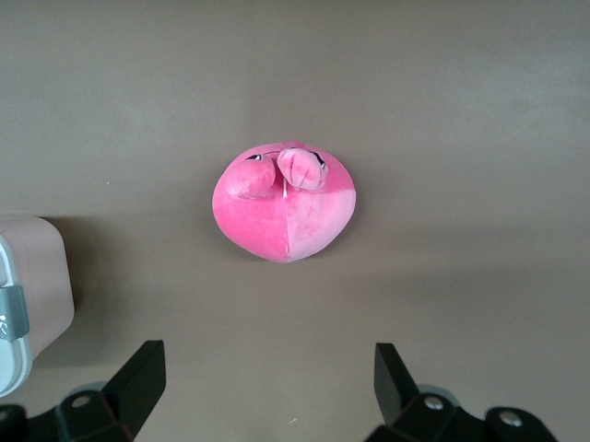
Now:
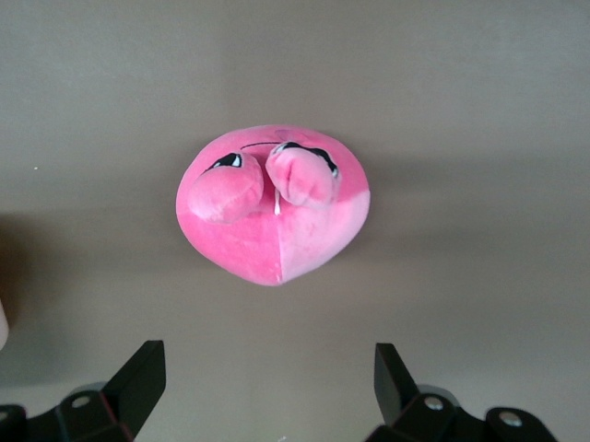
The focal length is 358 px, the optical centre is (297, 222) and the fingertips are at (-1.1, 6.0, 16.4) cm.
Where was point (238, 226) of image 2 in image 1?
[257, 208]
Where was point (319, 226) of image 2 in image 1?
[315, 208]
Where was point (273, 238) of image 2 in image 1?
[282, 214]
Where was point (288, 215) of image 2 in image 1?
[292, 198]
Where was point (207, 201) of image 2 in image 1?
[239, 180]
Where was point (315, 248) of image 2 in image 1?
[313, 227]
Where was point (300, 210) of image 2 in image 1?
[301, 194]
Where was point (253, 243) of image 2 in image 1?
[268, 221]
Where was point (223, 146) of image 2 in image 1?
[248, 155]
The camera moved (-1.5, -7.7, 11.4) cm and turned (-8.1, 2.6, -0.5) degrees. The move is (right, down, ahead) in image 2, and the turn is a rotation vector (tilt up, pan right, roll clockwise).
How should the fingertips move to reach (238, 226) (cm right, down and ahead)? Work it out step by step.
Match in image 1: (257, 208)
Lens distortion: small
Corrected for the turn = (257, 208) rotated by (8.1, -2.6, 0.5) degrees = (240, 156)
Shift in y = 156 - 226 = -70 px
Pixels from centre = 156 - 222 = -66 px
Depth = (focal length * move down - pixels from centre * move ahead) / shift = (358 * (-7.7) - (-66) * 11.4) / (-70) = (-2756.6 - (-752.4)) / (-70) = -2004.2 / (-70) = 28.6 cm
Right of the camera = (x - centre x) * depth / focal length = (238 - 297) * 28.6 / 358 = -4.7 cm
Down from the camera = (y - centre y) * depth / focal length = (226 - 222) * 28.6 / 358 = 0.3 cm
From the fingertips = (right, down, depth) - fingertips = (-4.7, 0.3, 28.6) - (-1.1, 6.0, 16.4) = (-3.6, -5.7, 12.2) cm
Between the fingers? no
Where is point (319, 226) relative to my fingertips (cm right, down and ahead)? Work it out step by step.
Match in image 1: (315, 208)
Lens distortion: small
Corrected for the turn = (315, 208) rotated by (8.1, -2.6, 0.5) degrees = (299, 157)
Shift in y = 157 - 226 = -69 px
Pixels from centre = 157 - 222 = -65 px
Depth = (focal length * move down - pixels from centre * move ahead) / shift = (358 * (-7.7) - (-65) * 11.4) / (-69) = (-2756.6 - (-741)) / (-69) = -2015.6 / (-69) = 29.2 cm
Right of the camera = (x - centre x) * depth / focal length = (319 - 297) * 29.2 / 358 = 1.8 cm
Down from the camera = (y - centre y) * depth / focal length = (226 - 222) * 29.2 / 358 = 0.3 cm
From the fingertips = (right, down, depth) - fingertips = (1.8, 0.3, 29.2) - (-1.1, 6.0, 16.4) = (2.9, -5.7, 12.8) cm
Between the fingers? no
